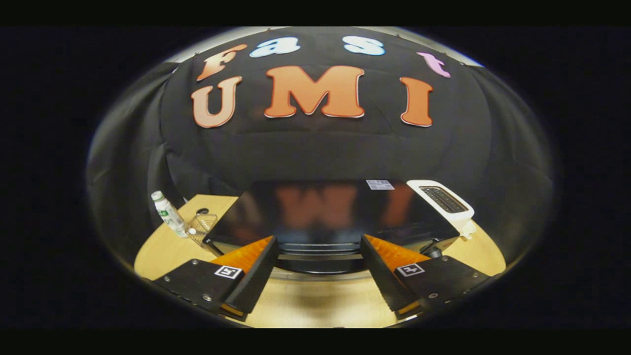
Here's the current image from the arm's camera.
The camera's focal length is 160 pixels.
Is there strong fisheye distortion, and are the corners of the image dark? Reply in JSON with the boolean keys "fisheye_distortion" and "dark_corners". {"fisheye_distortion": true, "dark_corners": true}
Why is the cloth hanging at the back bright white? The cloth at the back is actually black, not white.
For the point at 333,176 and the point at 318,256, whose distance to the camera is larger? the point at 333,176
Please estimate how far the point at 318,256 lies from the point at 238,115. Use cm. 64.4 cm
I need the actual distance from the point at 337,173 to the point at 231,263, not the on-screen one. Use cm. 58.8 cm
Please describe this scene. A wide-angle camera looks past two gripper fingers at a light wooden surface holding a glossy dark panel, a bottle and a white object with a dark grille. Behind it hangs a black cloth with large decorative letters on it. The round view is surrounded by black.
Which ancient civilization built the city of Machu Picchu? Machu Picchu was built by the Inca civilization.
